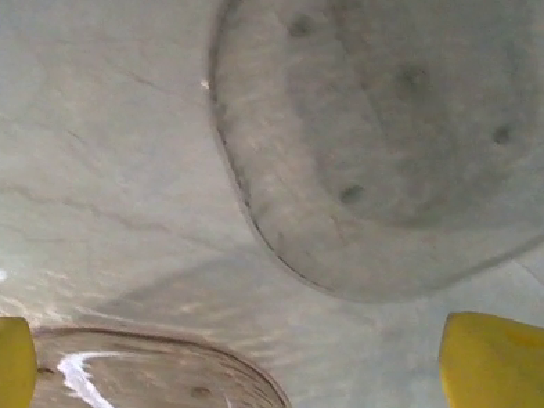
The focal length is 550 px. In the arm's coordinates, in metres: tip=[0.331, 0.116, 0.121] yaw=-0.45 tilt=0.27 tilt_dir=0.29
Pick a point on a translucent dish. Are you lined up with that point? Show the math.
Translucent dish: at (422, 83)
Going straight down, the gripper lands at: (174, 160)
Gap right in the picture ~ 0.089 m
Gap up in the picture ~ 0.024 m
Picture right, in the arm's axes = (cos(yaw), sin(yaw)) = (cos(-0.45), sin(-0.45)) = (0.900, -0.435)
Picture up, in the arm's axes = (-sin(yaw), cos(yaw)) = (0.435, 0.900)
Move = gap right * picture right + gap up * picture up = 0.089 * (0.900, -0.435) + 0.024 * (0.435, 0.900) = (0.091, -0.017) m
New position = tip + move = (0.331, 0.116) + (0.091, -0.017) = (0.422, 0.099) m
Distance to move = sqrt(0.091**2 + (-0.017)**2) = 0.093 m
Lined up (within 0.02 m)? 0.093 >= 0.02, so no
